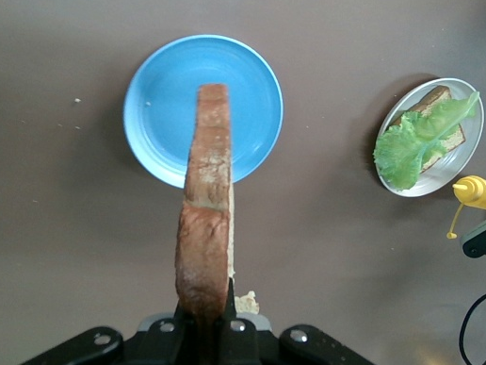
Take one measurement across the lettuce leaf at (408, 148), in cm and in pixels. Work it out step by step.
Physical size ≈ 15.1 cm
Edges: (382, 175), (457, 100)
Size in the image = √((457 - 382)² + (175 - 100)²) = 106 px
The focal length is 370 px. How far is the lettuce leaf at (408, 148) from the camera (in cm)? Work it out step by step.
Distance = focal length · physical size / size in the image = 370 · 15.1 / 106 = 52.7 cm
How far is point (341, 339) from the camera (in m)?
0.753
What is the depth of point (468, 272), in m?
0.785
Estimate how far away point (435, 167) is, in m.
0.612
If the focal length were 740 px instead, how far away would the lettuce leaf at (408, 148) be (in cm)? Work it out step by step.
Distance = focal length · physical size / size in the image = 740 · 15.1 / 106 = 105.4 cm
